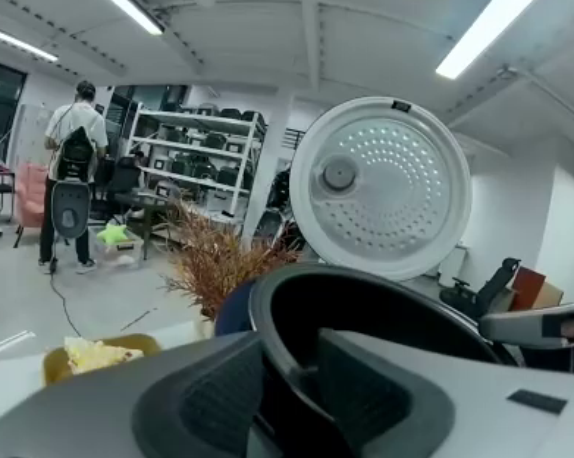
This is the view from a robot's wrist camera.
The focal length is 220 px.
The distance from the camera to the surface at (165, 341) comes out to 0.34 metres.
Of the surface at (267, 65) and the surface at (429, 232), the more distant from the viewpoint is the surface at (267, 65).
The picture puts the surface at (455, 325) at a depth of 0.16 metres.
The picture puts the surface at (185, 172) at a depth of 2.84 metres.
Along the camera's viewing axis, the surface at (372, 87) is 2.68 metres out.
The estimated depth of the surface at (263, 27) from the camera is 1.96 metres.
